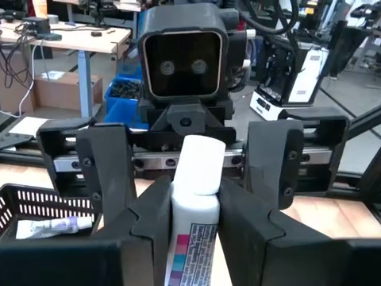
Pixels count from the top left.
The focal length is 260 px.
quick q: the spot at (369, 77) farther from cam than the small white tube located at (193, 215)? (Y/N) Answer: Y
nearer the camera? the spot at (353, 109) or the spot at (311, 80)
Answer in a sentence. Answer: The spot at (311, 80) is nearer the lens.
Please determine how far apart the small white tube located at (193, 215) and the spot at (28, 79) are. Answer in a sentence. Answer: It comes to 1.98 m.
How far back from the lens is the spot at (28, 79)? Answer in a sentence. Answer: The spot at (28, 79) sits about 1.66 m away.
